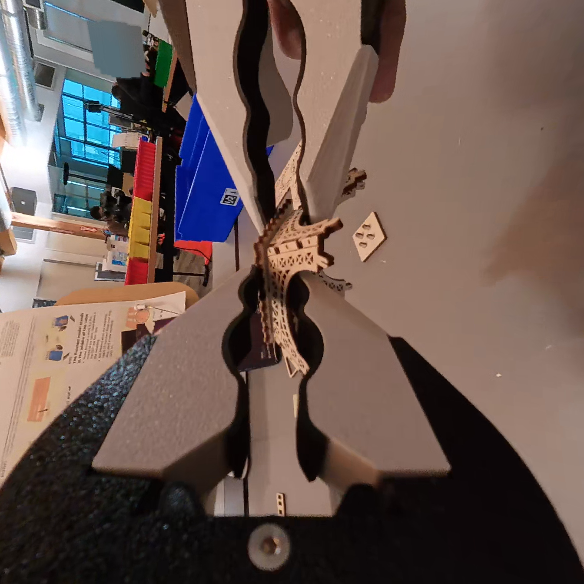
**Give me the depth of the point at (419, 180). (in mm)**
276 millimeters

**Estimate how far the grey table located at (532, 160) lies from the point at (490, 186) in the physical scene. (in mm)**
24 millimeters

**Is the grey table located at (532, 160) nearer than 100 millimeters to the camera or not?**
no

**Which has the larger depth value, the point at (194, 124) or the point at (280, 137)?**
the point at (194, 124)

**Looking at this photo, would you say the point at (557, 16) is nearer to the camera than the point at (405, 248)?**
yes

